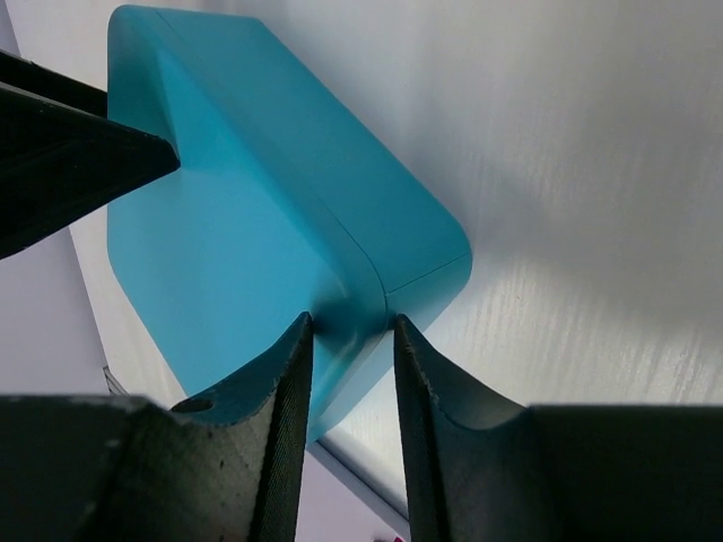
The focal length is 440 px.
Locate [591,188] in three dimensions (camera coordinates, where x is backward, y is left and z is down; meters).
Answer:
(-0.132, -0.069, -0.025)

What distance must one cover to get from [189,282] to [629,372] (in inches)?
7.04

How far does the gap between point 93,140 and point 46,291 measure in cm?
62.3

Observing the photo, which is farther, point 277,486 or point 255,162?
point 255,162

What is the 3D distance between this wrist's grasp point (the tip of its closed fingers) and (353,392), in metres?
0.034

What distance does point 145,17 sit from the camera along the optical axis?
0.173 meters

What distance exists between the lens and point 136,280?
252mm

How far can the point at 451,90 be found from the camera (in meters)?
0.154

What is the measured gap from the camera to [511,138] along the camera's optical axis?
0.475 ft

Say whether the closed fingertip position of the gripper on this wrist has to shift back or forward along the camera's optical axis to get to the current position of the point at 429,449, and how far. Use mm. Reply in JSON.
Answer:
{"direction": "back", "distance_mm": 71}

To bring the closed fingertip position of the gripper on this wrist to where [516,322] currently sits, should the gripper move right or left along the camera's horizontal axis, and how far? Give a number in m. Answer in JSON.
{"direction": "right", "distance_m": 0.060}

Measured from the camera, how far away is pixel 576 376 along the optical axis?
154mm

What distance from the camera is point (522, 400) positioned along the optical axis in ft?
0.566

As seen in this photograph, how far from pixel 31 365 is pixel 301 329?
2.445ft

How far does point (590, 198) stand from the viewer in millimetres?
134

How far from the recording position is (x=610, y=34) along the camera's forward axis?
0.118 metres

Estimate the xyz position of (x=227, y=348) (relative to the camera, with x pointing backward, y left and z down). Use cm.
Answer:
(-19.3, 5.9, 3.4)

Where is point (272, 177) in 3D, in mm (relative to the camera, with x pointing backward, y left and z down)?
(-146, 30, -31)

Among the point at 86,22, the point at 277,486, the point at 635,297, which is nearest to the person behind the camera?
the point at 277,486

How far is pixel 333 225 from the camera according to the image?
14.2 cm

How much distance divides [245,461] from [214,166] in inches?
5.01

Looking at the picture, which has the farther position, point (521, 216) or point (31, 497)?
point (521, 216)

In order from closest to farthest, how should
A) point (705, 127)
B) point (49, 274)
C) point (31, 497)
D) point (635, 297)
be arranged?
point (31, 497)
point (705, 127)
point (635, 297)
point (49, 274)

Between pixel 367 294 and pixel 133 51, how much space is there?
0.143 metres

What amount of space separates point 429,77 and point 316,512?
306 mm

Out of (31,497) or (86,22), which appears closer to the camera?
(31,497)

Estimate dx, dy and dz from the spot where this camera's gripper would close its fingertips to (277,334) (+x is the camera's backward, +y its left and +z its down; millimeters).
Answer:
(-13, 29, 6)
